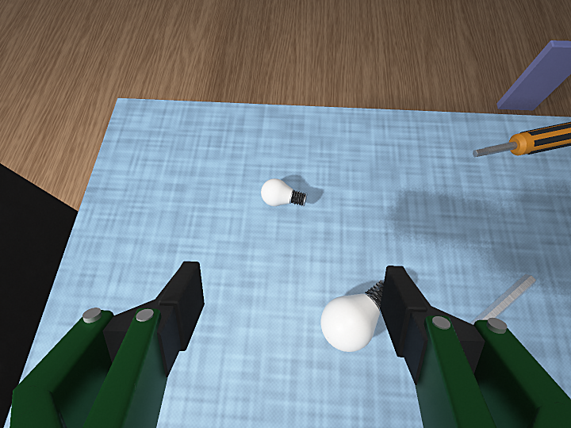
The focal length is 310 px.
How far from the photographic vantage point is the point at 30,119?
4.665 feet

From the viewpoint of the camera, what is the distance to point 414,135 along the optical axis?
29.1 centimetres

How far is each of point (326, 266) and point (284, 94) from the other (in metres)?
1.341

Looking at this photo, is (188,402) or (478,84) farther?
(478,84)

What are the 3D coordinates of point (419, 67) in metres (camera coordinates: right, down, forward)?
(0.638, -0.695, 1.495)

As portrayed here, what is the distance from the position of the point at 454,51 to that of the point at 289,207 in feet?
5.571

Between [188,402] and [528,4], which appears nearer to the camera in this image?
[188,402]

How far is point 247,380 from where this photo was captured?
8.53 inches

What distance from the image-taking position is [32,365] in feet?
0.730

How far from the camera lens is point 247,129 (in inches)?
11.67

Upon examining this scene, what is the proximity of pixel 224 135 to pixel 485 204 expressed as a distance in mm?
235

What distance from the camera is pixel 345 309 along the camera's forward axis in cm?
20.1

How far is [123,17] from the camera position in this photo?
167.0cm

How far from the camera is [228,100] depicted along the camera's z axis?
1.442 m

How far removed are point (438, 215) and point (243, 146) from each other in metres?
0.179

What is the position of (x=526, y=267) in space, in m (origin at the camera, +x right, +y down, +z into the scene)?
(0.185, 0.041, 0.242)

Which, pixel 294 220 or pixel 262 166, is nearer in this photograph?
pixel 294 220

